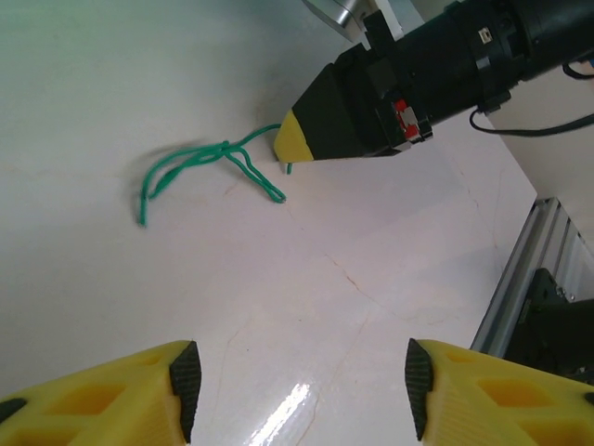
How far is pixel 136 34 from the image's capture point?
0.234 meters

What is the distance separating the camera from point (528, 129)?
58.2 centimetres

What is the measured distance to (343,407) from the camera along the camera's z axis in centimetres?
22.1

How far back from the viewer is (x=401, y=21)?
0.492 m

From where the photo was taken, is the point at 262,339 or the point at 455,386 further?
the point at 262,339

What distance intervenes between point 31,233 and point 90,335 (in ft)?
0.173

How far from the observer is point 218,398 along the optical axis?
0.597 feet

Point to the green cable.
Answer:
(212,160)

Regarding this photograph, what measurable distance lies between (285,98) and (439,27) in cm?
13.3

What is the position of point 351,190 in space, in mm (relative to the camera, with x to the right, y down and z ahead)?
(44, -26, 300)

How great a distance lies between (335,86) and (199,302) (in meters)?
0.145

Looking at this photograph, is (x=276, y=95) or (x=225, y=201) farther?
(x=276, y=95)

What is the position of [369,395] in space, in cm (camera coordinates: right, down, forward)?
(4.7, 11.2, 23.5)

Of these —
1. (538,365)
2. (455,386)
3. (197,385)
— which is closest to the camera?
(455,386)

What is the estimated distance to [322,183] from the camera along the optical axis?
0.284 m

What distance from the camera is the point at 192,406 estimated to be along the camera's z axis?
0.295ft

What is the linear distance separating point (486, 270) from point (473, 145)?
0.185 metres

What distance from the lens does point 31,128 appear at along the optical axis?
0.177 m
